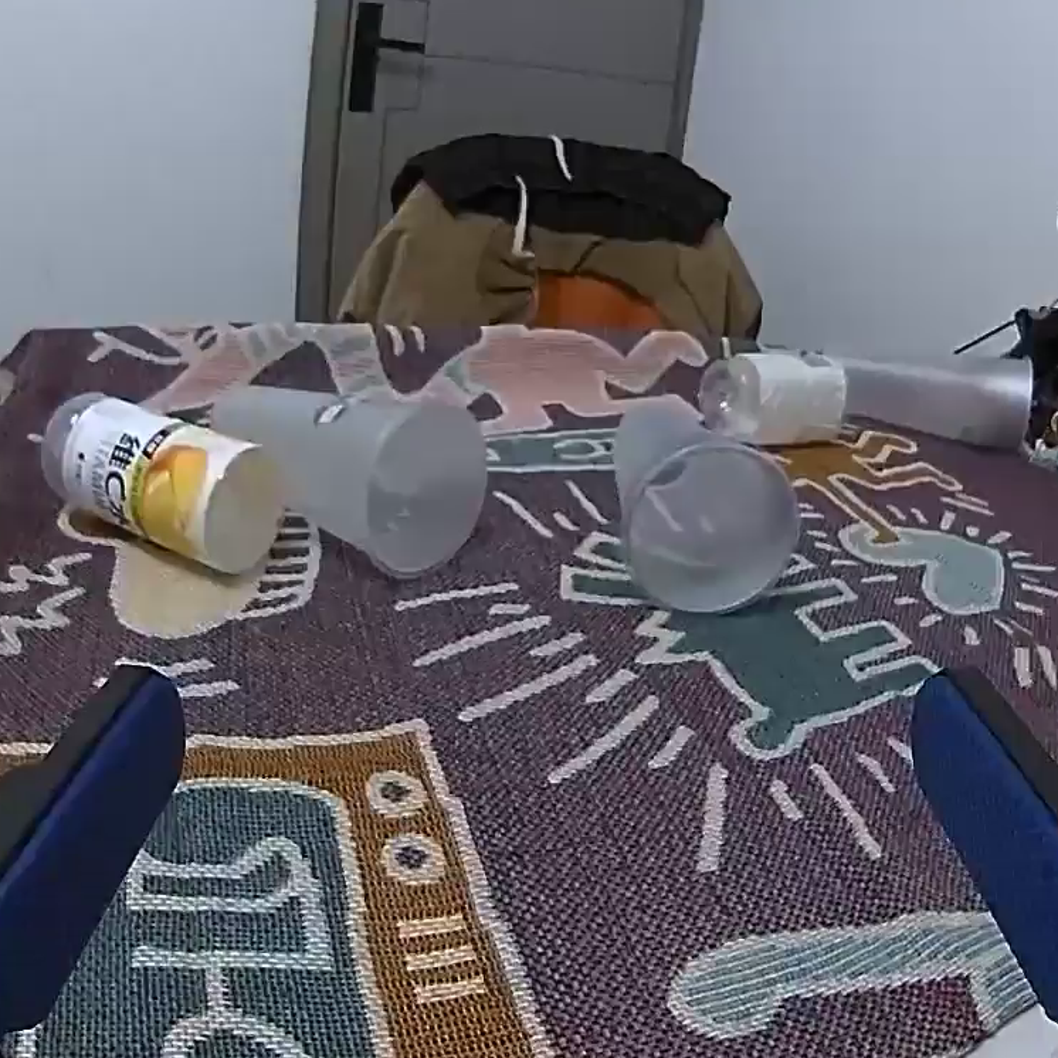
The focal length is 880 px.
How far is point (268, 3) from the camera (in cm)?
159.1
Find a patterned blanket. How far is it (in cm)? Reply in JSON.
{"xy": [531, 892], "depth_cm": 24.4}
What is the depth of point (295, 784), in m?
0.272
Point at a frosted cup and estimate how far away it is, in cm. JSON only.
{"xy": [712, 528], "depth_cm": 40.5}
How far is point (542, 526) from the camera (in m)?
0.477
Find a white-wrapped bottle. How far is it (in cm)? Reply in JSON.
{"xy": [192, 489], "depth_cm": 36.6}
